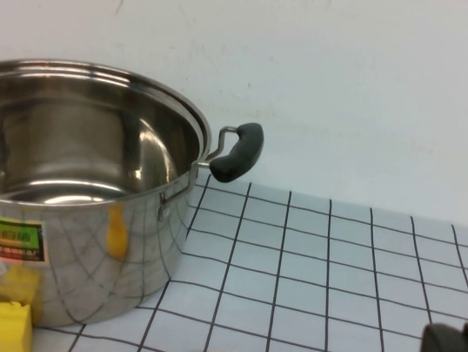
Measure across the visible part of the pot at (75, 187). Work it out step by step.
True span ≈ 17.7 cm
Opposite edges: (117, 70), (117, 314)
Apparent span = 314 - 70 = 244 px
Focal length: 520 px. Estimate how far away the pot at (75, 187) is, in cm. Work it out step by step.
Distance from the camera = focal length * true span / apparent span = 520 * 17.7 / 244 = 37.7 cm
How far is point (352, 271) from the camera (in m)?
0.423
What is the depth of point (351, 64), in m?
0.437
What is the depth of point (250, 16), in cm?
42.1
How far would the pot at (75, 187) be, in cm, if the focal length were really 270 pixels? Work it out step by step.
Distance from the camera = focal length * true span / apparent span = 270 * 17.7 / 244 = 19.6 cm
